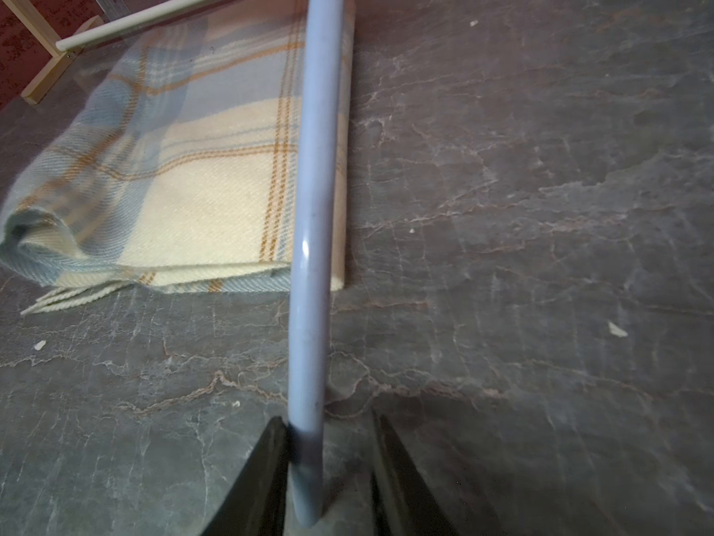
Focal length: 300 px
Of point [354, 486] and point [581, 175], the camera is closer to point [354, 486].
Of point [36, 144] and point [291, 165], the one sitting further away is point [36, 144].
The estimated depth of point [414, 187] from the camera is 19.0 cm.
